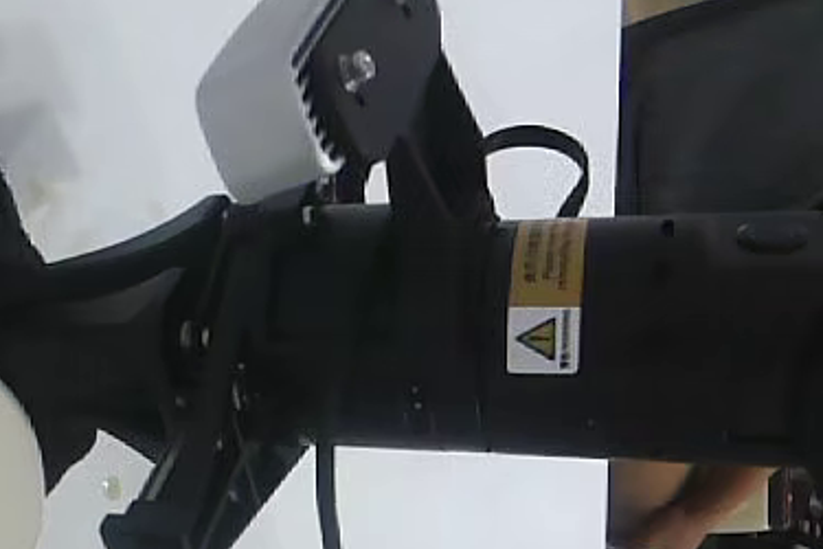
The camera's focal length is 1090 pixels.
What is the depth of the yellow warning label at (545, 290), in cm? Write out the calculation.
Real span: about 3.2 cm
Edges: (541, 373), (549, 220)
Span in the image = sqrt((549 - 541)^2 + (373 - 220)^2) = 153 px
Distance = focal length * real span / span in the image = 1090 * 3.2 / 153 = 22.8 cm
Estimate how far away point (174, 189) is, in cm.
39.1
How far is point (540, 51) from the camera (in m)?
0.622
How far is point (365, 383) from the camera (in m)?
0.231
